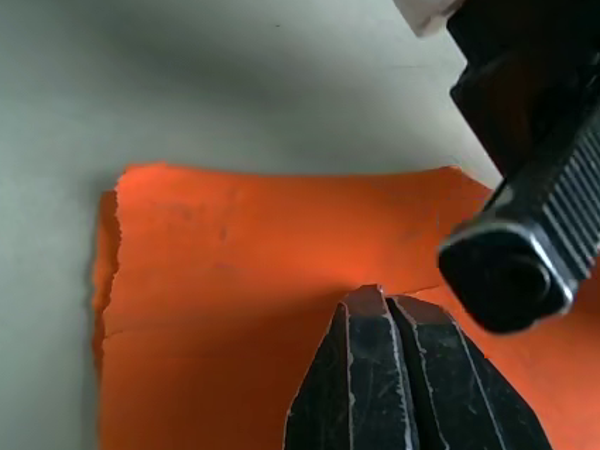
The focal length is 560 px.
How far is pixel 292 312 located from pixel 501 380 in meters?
0.046

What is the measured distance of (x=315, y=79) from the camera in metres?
0.150

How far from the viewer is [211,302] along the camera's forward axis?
0.105 metres

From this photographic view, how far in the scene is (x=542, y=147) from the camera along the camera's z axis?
71mm

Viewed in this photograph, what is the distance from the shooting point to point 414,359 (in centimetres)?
7.1

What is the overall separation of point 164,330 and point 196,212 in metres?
0.026

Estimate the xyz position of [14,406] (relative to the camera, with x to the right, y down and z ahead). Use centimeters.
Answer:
(-4.8, 3.1, 9.7)

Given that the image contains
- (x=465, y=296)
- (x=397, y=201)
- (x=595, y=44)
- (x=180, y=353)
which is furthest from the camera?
(x=397, y=201)

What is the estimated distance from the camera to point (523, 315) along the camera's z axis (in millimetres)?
56

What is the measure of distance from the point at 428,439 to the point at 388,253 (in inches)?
2.33

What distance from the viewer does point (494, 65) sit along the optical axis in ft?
0.297

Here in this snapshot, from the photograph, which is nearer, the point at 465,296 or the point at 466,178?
the point at 465,296

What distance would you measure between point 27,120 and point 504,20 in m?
0.105

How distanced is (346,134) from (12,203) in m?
0.076

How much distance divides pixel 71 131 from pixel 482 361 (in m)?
0.104

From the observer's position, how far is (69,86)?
13.9cm

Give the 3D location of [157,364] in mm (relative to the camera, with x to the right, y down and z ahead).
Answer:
(-25, 24, 98)

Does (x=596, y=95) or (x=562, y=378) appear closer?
(x=596, y=95)

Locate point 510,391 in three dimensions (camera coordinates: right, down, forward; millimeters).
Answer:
(27, 21, 67)

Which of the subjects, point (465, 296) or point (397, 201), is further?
point (397, 201)

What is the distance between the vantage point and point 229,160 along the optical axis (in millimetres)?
130

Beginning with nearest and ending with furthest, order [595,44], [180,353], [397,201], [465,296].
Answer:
[465,296]
[595,44]
[180,353]
[397,201]

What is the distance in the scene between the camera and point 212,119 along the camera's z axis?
138 millimetres
